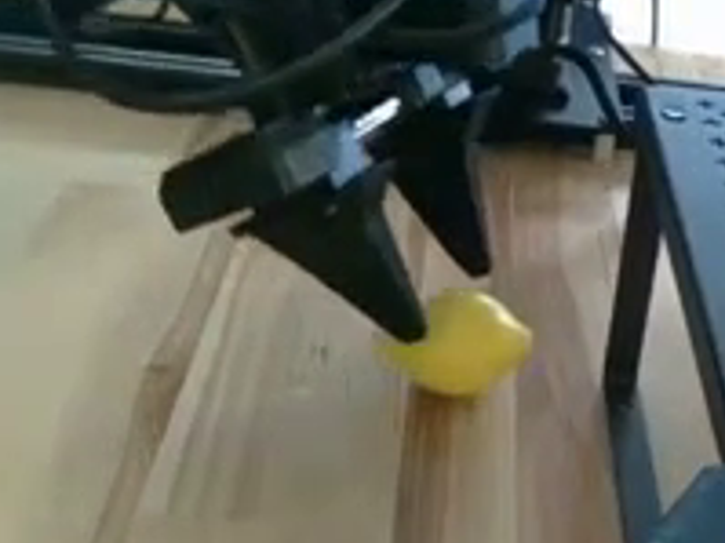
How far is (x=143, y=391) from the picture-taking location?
1.621 feet

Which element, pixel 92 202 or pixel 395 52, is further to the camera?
pixel 92 202

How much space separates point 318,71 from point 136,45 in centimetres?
35.0

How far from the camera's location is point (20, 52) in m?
0.728

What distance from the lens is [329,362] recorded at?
0.514 metres

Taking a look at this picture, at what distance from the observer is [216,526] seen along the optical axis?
0.431 meters

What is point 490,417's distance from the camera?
0.484 metres

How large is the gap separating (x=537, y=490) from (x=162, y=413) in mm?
147

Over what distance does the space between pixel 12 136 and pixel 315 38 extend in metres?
0.291

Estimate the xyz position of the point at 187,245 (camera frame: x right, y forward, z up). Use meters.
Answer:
(-0.077, 0.589, 0.012)

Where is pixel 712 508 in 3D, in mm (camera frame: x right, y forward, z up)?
(27, 89, -19)

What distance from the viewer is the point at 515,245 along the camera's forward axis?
602 millimetres

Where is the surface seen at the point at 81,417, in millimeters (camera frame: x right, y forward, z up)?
(-101, 480, -55)

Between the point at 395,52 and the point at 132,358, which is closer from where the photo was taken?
the point at 395,52

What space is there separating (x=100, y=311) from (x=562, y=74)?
0.312 metres

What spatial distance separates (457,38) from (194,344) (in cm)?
17.8

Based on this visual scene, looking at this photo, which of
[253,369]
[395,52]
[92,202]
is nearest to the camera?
[395,52]

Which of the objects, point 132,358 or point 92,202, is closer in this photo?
point 132,358

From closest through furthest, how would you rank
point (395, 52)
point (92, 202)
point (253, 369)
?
point (395, 52) < point (253, 369) < point (92, 202)

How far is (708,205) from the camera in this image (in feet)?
1.185

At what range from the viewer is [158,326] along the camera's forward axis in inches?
20.99

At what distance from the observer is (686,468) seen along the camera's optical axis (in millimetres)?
456

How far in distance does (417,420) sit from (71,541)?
133mm
